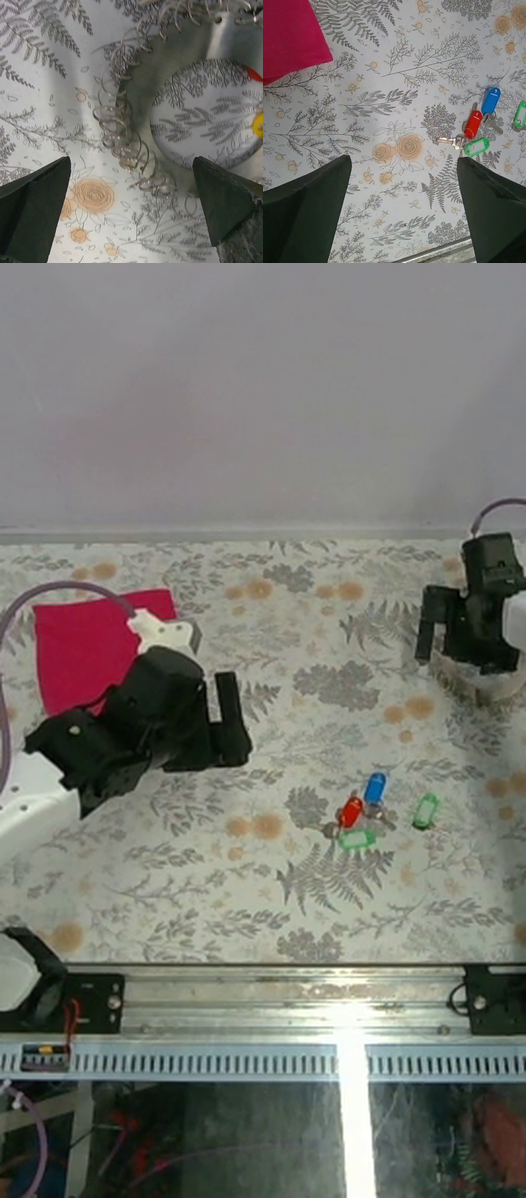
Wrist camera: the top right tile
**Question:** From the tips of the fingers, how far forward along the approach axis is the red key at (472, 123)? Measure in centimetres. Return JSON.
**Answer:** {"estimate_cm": 15.2}

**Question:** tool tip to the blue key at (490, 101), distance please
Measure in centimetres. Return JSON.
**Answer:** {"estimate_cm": 25.2}

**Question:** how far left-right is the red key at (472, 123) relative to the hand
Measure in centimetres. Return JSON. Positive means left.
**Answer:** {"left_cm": -10.8}

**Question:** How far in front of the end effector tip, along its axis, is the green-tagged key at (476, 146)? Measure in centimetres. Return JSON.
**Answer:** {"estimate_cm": 13.0}

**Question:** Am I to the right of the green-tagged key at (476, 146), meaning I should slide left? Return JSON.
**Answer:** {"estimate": false}

